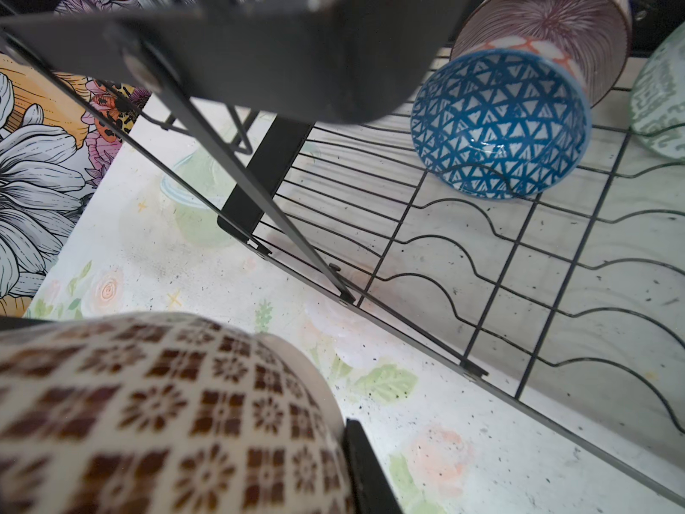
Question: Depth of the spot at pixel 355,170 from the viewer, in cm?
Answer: around 33.0cm

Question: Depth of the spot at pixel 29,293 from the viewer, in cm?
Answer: around 48.6cm

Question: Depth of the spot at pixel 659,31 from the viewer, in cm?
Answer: around 24.4cm

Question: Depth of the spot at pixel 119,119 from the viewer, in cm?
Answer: around 55.9cm

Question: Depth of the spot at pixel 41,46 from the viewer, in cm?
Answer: around 8.7cm

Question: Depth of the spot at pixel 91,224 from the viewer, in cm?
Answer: around 46.7cm

